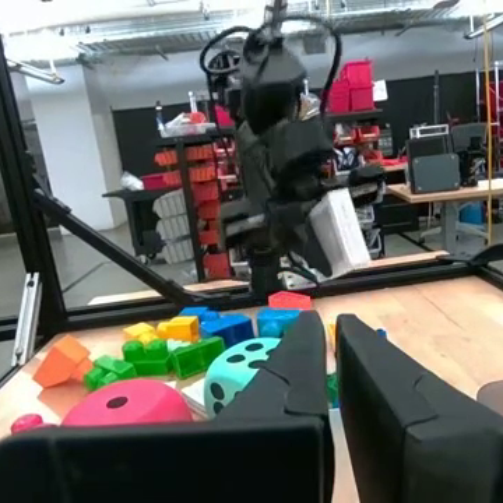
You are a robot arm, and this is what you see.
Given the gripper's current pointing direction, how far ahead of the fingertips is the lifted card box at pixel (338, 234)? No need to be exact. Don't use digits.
Thirty centimetres.
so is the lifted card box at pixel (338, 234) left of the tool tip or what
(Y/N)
N.
